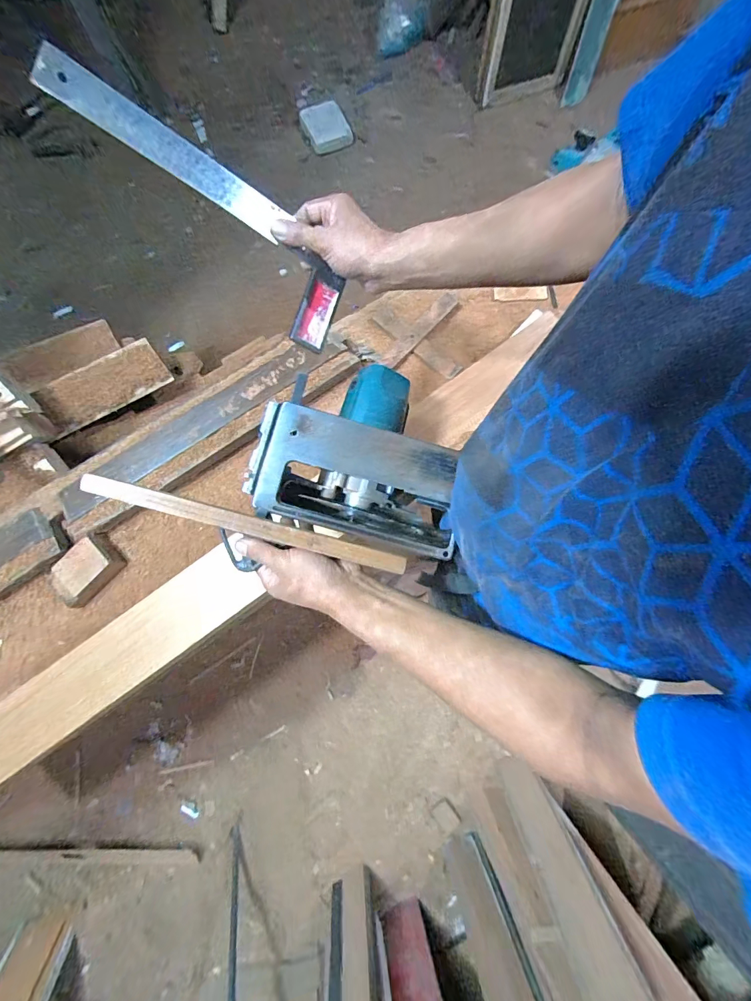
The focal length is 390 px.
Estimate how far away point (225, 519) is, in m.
0.379
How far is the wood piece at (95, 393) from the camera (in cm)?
89.3
